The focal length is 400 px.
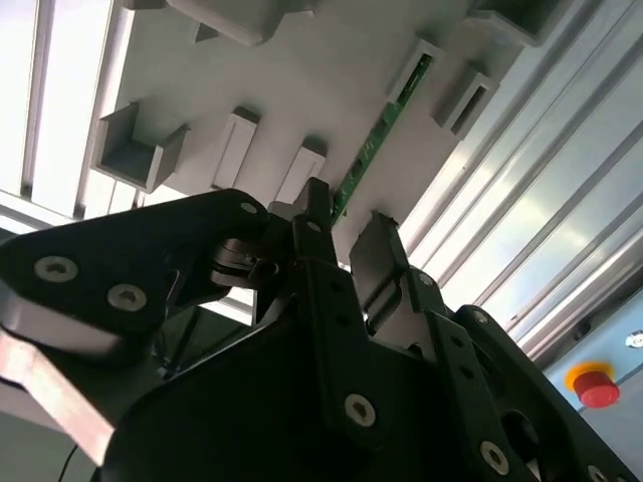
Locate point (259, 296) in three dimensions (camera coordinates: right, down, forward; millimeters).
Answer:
(-17, 17, 112)

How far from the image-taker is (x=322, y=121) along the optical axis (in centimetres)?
25.0

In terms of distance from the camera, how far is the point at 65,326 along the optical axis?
0.063 metres

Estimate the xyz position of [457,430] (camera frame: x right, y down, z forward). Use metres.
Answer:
(0.024, 0.034, 0.070)

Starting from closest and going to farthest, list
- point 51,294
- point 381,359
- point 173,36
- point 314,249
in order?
point 51,294, point 381,359, point 314,249, point 173,36

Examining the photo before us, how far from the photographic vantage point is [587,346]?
1.013 feet

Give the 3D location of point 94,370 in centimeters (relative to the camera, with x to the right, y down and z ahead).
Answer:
(-3.8, 2.2, 6.6)

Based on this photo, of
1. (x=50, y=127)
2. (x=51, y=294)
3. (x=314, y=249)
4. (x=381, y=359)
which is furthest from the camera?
(x=50, y=127)

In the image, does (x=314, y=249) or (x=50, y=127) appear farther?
(x=50, y=127)

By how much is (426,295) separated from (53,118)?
0.276 meters

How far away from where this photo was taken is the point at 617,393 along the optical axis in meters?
0.301

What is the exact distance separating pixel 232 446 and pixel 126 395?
0.068 feet

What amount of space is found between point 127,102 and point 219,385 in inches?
9.43

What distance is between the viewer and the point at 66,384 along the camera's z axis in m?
0.063

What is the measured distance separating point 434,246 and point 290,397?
253 millimetres

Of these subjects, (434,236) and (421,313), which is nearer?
(421,313)

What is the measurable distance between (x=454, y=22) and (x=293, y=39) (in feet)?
0.296

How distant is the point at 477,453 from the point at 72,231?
8.4 centimetres

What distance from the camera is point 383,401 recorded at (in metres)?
0.069

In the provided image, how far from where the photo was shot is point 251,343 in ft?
0.254

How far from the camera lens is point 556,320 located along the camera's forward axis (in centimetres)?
33.4

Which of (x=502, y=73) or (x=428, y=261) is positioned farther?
(x=428, y=261)

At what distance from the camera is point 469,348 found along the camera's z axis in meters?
0.094
